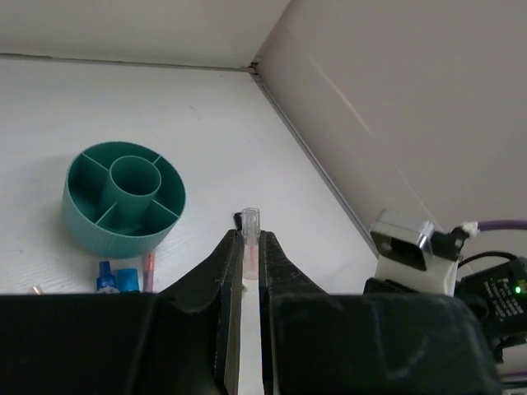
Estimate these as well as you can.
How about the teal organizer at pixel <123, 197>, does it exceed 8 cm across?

Yes.

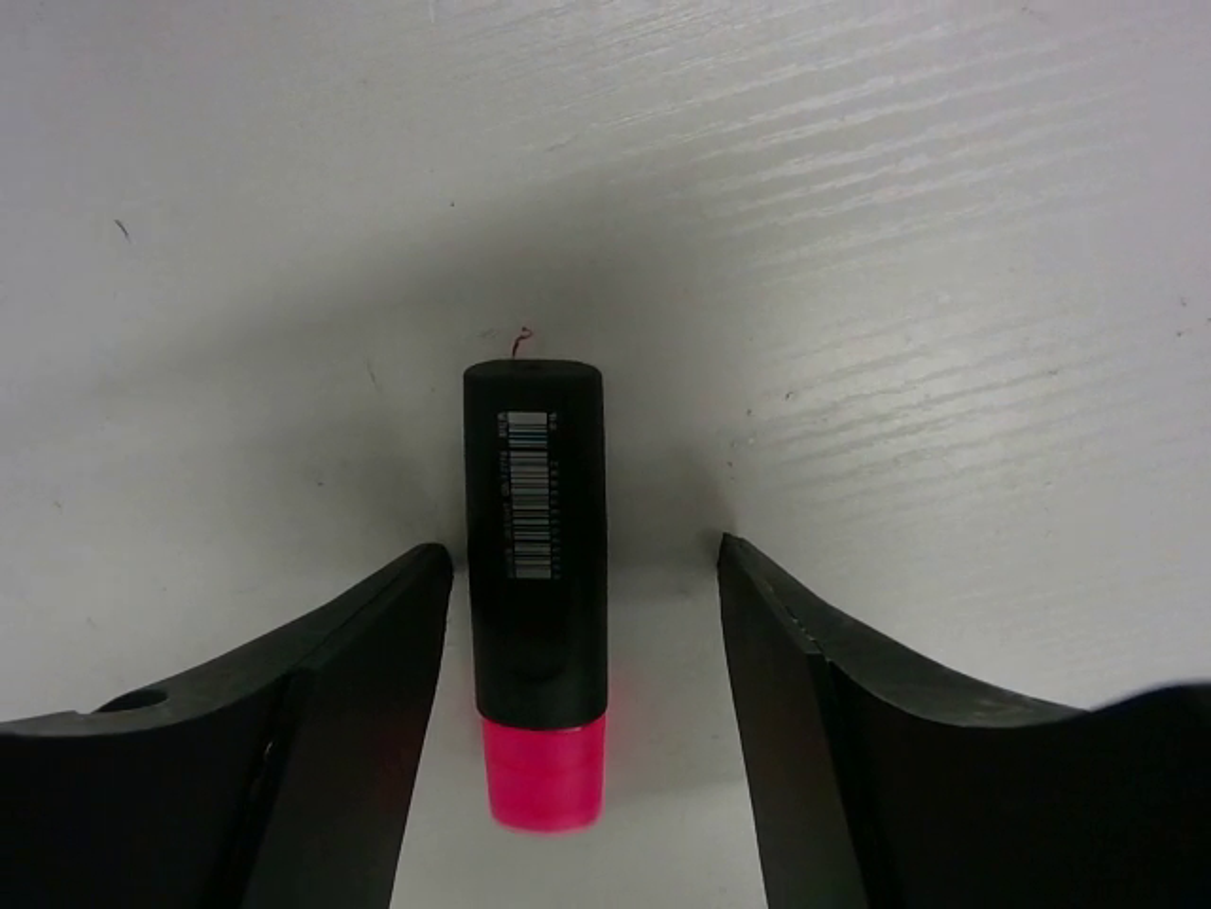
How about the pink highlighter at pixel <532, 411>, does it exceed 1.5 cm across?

Yes.

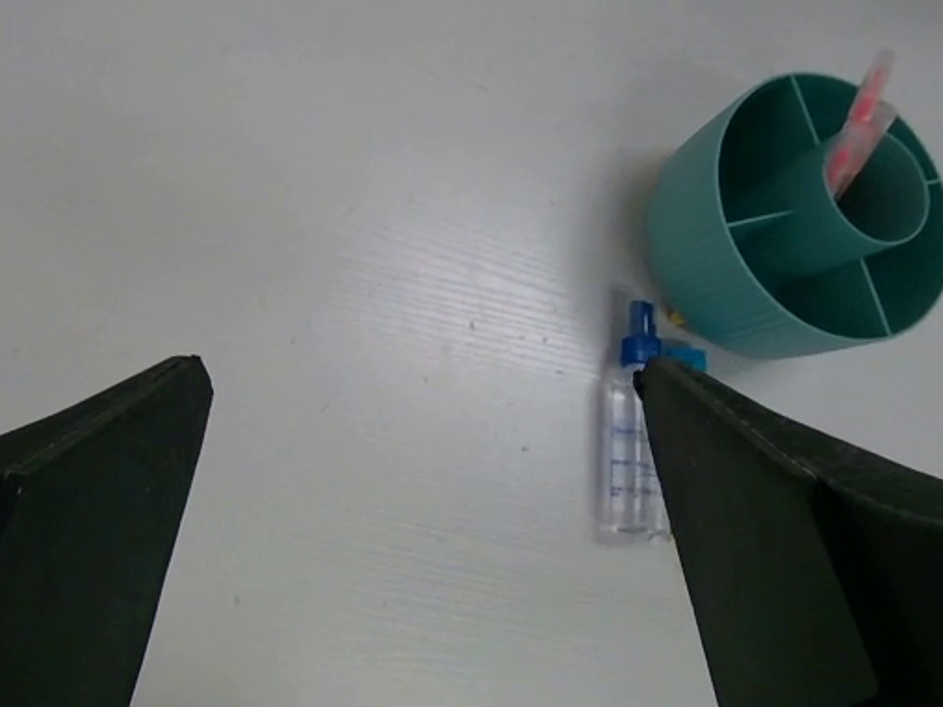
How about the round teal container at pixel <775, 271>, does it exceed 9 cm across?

Yes.

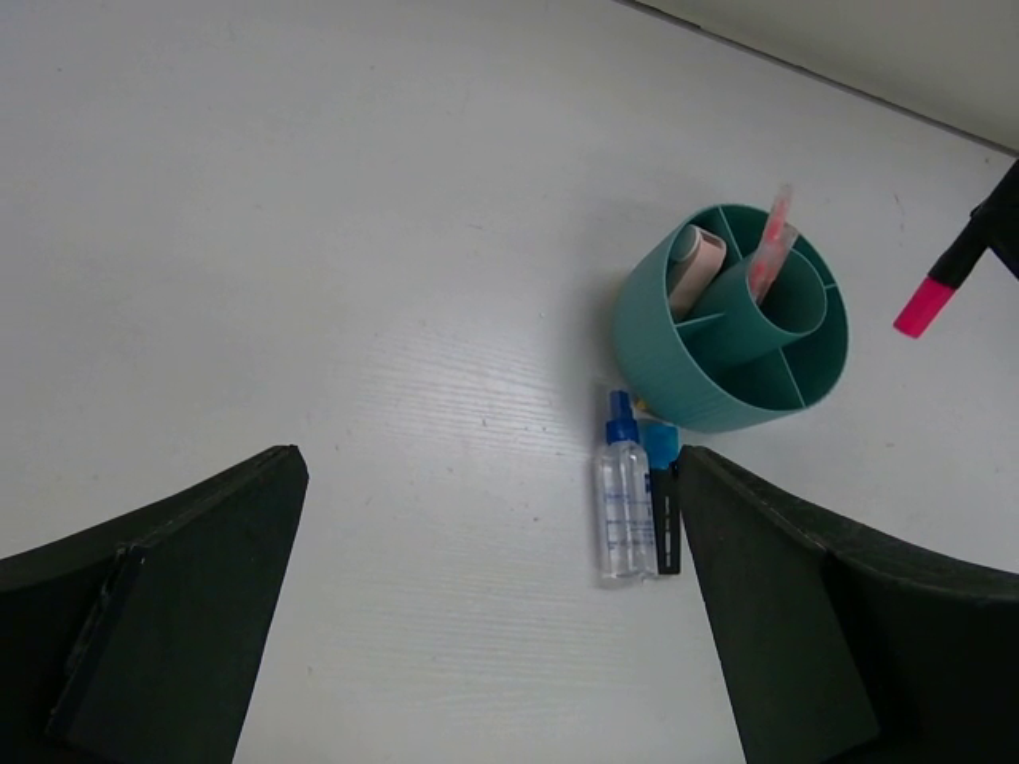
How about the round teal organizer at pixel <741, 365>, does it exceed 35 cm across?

No.

